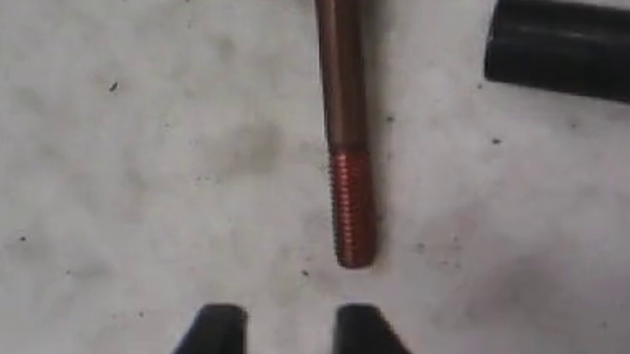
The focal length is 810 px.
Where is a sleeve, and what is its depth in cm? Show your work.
Location: (584, 52)
Endpoints: (576, 95), (589, 5)
Size in pixels = sqrt((589 - 576)^2 + (95 - 5)^2) = 91 px
Actual size ≈ 1.7 cm
Distance from the camera = focal length * actual size / size in pixels = 810 * 1.7 / 91 = 15.1 cm
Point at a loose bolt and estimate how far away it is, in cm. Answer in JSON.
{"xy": [341, 110], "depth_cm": 17.4}
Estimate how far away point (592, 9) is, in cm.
15.5
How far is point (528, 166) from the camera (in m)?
0.172
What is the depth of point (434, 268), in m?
0.182
